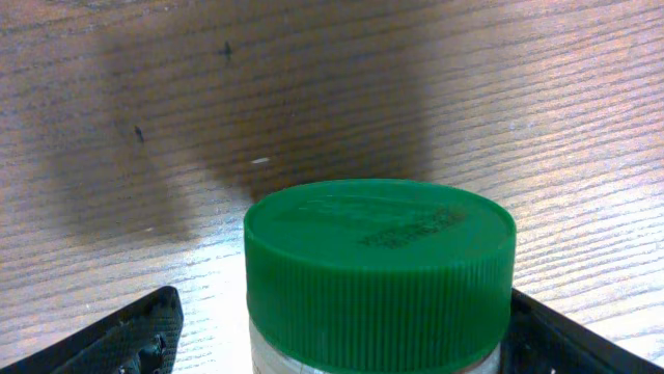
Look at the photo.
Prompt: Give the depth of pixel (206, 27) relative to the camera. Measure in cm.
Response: 10

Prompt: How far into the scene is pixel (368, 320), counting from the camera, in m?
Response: 0.06

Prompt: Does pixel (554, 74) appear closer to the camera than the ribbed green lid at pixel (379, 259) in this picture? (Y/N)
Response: N

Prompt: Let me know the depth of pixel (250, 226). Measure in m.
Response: 0.08

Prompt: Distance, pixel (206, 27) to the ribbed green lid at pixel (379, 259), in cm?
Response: 8

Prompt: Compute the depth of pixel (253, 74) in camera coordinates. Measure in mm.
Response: 103

